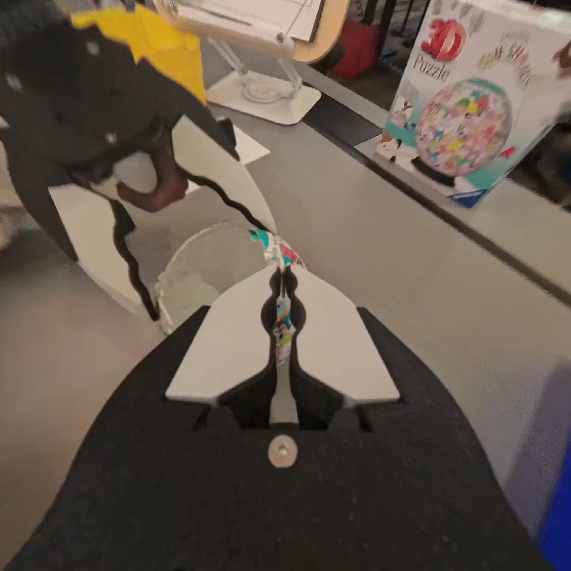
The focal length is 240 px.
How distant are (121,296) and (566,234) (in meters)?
0.565

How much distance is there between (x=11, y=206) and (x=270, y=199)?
286 millimetres

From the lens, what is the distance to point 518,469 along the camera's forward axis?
0.687 feet

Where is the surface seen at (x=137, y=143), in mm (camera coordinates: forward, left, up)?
(145, 89, 86)

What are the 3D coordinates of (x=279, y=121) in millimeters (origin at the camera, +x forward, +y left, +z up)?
(477, 11, 327)

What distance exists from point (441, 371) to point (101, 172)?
334 mm

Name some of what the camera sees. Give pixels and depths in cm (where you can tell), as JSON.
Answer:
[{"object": "yellow container", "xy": [166, 46]}, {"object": "white stand", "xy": [262, 92], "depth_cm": 51.3}]

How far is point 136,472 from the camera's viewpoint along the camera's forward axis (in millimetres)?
46

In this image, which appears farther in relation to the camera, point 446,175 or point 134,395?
point 446,175

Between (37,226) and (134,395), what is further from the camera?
(37,226)

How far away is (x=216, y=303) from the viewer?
0.096 metres

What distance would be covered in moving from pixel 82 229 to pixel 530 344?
16.68 inches

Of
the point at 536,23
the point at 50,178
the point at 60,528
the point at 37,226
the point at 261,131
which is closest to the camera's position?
the point at 60,528

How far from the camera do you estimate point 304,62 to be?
370 millimetres

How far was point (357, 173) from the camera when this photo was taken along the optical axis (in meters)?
0.412

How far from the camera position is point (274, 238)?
0.176 m

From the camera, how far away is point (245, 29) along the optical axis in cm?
35.5

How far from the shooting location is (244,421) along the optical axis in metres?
0.221
